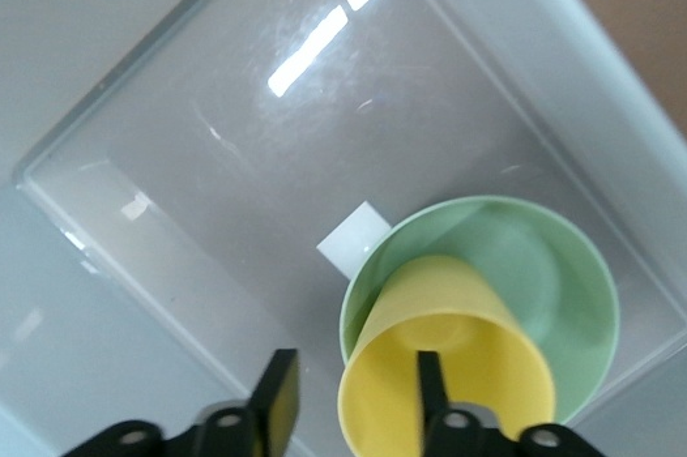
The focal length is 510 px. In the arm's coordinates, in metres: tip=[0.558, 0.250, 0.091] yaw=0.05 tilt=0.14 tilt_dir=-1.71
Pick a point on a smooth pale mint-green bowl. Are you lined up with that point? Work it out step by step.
Smooth pale mint-green bowl: at (536, 259)
Where the gripper would land: (362, 339)
Error right in the image ~ 0.082 m
Error up in the image ~ 0.005 m
Image right, in the arm's axes = (cos(yaw), sin(yaw)) = (cos(0.05), sin(0.05)) = (0.999, 0.050)
Image up, in the arm's axes = (-sin(yaw), cos(yaw)) = (-0.050, 0.999)
Move = error right * image right + error up * image up = 0.082 * (0.999, 0.050) + 0.005 * (-0.050, 0.999) = (0.082, 0.009) m
Goal = tip + move = (0.558, 0.250) + (0.082, 0.009) = (0.640, 0.259) m
Length of the move = sqrt(0.082**2 + 0.009**2) = 0.082 m
Lined up (within 0.02 m)? 0.082 >= 0.02, so no
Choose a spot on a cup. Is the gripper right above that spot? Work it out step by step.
Cup: at (438, 304)
Where the gripper would land: (362, 339)
Error right in the image ~ 0.029 m
Error up in the image ~ 0.016 m
Image right, in the arm's axes = (cos(yaw), sin(yaw)) = (cos(0.05), sin(0.05)) = (0.999, 0.050)
Image up, in the arm's axes = (-sin(yaw), cos(yaw)) = (-0.050, 0.999)
Move = error right * image right + error up * image up = 0.029 * (0.999, 0.050) + 0.016 * (-0.050, 0.999) = (0.028, 0.017) m
Goal = tip + move = (0.558, 0.250) + (0.028, 0.017) = (0.586, 0.267) m
Length of the move = sqrt(0.028**2 + 0.017**2) = 0.033 m
Lined up (within 0.02 m)? 0.033 >= 0.02, so no
